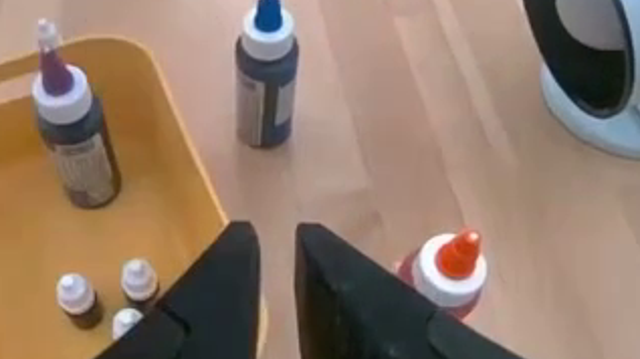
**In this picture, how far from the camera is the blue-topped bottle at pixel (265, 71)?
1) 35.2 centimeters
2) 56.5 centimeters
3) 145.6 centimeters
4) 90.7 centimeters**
1

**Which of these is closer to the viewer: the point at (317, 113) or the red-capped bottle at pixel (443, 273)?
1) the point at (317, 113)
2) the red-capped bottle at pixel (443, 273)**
2

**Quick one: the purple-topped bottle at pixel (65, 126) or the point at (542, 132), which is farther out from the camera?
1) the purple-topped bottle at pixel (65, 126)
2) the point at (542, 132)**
2

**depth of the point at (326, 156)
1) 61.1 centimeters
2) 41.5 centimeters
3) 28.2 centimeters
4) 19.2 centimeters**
2

